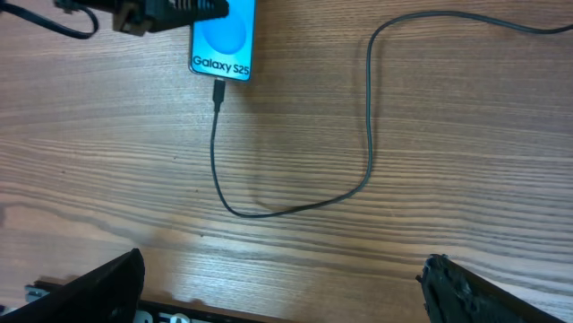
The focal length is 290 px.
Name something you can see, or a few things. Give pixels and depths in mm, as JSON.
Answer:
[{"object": "phone", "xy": [225, 37], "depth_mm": 310}, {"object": "charger", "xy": [369, 135], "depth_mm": 325}]

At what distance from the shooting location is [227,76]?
0.321 meters

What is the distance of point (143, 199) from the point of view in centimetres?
41.1

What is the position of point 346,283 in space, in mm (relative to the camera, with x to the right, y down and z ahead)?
(76, 148, 348)

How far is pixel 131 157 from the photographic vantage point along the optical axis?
0.409 metres

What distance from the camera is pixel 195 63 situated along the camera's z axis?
30.9 cm

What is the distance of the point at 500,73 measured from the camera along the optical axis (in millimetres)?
289

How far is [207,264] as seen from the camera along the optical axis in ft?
1.292

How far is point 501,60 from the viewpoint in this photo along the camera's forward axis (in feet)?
0.946

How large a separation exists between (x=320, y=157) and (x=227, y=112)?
0.422ft

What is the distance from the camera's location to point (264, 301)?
1.239ft

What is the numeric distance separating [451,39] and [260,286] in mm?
362

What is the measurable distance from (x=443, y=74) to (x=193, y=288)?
410 mm

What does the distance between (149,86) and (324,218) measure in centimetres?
29.0

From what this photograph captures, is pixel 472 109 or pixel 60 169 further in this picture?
pixel 60 169

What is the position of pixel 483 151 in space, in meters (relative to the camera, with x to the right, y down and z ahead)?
(0.207, -0.010, 0.299)

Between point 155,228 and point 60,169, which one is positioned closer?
point 155,228
